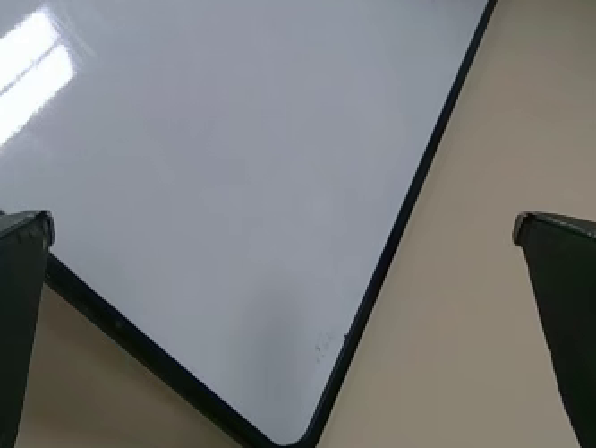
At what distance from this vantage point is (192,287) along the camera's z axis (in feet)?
0.61

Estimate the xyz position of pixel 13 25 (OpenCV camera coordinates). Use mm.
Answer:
(-72, -50, 170)

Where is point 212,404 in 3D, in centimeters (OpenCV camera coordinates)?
(-2.2, 4.6, 18.2)

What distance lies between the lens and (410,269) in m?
0.24

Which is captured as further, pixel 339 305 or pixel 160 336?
pixel 339 305

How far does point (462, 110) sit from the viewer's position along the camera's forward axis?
289 mm

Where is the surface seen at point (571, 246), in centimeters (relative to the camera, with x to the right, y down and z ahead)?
(3.5, 0.3, 9.4)

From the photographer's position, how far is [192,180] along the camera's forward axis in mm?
196

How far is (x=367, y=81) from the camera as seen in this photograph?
0.26m

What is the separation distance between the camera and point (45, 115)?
0.560ft

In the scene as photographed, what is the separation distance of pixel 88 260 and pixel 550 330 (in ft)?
0.36

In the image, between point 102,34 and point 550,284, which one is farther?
point 102,34

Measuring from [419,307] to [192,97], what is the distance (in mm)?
97

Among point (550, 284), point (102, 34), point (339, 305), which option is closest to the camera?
point (550, 284)

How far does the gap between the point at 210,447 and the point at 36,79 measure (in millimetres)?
108

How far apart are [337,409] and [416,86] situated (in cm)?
12.9

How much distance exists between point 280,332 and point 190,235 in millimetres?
38

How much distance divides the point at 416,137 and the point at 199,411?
0.439 ft

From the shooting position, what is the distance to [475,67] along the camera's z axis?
1.005 ft

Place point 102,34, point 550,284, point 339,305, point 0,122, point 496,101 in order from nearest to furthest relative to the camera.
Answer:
point 550,284, point 0,122, point 102,34, point 339,305, point 496,101

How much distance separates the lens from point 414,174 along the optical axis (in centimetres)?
25.8

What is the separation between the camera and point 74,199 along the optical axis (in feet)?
0.56

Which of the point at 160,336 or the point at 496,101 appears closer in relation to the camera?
the point at 160,336
